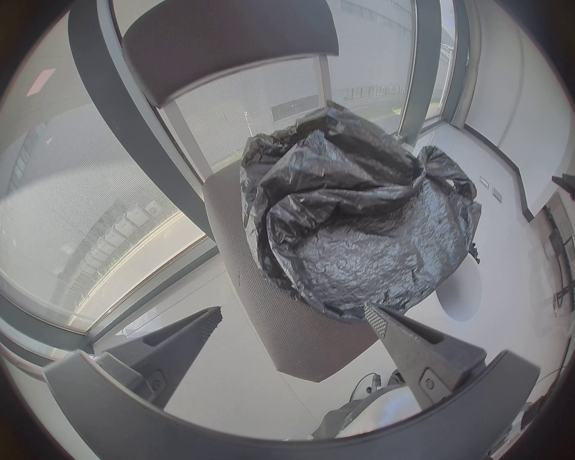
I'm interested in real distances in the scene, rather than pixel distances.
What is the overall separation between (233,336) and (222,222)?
55.3cm

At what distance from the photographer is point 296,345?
122 mm

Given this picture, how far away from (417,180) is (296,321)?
0.212m

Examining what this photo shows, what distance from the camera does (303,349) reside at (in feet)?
0.393

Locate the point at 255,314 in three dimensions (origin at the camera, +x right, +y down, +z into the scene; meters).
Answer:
(-0.032, 0.083, 0.143)

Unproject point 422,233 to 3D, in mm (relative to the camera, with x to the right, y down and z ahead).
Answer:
(154, 2, 143)

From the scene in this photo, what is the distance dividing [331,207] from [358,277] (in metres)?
0.075

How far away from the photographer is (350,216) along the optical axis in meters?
0.170

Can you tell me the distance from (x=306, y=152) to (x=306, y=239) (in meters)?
0.096

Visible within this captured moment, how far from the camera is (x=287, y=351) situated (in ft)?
0.397

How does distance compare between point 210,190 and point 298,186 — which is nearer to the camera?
point 298,186

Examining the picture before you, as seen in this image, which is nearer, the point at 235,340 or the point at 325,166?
the point at 325,166

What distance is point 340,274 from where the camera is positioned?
0.462 feet

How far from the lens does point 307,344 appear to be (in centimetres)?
12.1

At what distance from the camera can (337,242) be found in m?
0.160

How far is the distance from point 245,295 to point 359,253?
126mm

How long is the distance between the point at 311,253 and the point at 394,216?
0.369ft

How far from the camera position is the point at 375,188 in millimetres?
156

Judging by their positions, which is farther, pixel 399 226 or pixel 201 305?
pixel 201 305

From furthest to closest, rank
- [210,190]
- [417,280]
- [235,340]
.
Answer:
[235,340] → [210,190] → [417,280]

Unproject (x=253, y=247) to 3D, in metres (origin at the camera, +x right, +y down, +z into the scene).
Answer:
(-0.033, 0.016, 0.150)

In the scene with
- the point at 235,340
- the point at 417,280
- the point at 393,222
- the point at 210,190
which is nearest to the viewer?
the point at 417,280

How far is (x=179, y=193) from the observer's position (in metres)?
0.324
